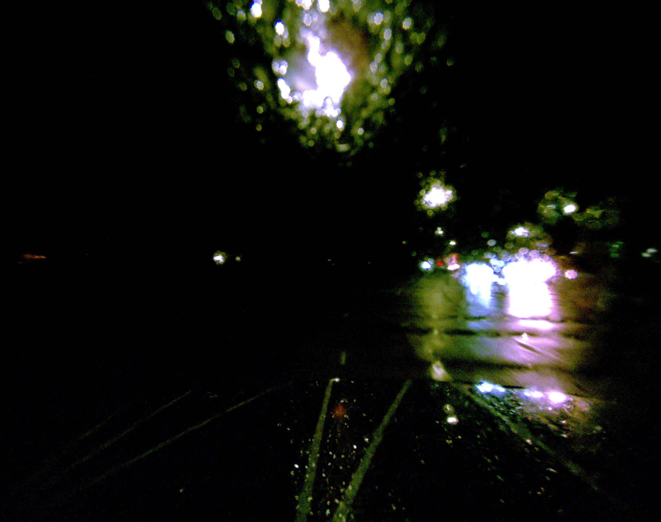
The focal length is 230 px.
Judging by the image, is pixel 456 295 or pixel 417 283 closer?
pixel 456 295

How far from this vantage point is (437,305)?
28.5ft

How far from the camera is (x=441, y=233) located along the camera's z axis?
36.7 meters

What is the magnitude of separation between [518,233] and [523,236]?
1534mm

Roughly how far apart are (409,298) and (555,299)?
5974 millimetres

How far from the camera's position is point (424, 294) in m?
11.4

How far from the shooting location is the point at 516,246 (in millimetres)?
67705

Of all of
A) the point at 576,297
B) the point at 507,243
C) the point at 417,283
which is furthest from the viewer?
the point at 507,243

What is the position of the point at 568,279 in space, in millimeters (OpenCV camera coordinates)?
(19865, 1352, 19445)

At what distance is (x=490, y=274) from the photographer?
92.0ft

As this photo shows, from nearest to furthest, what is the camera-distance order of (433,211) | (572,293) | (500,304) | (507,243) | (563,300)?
(500,304)
(563,300)
(572,293)
(433,211)
(507,243)

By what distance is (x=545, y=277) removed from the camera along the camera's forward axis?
17.1 metres

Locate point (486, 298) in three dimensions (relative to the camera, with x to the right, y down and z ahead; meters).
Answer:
(6.75, 1.50, 10.12)

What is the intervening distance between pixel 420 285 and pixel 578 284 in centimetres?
1146

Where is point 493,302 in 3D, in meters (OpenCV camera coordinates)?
(6.42, 1.55, 9.24)

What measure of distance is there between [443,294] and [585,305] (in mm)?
4761

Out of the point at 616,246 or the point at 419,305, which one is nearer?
the point at 419,305

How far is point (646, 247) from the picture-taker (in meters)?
41.3

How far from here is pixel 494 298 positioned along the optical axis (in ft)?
33.0

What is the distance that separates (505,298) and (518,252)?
74757 mm

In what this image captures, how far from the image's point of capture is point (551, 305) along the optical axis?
8458 mm

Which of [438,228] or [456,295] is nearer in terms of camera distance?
[456,295]

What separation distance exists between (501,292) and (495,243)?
39.5 m
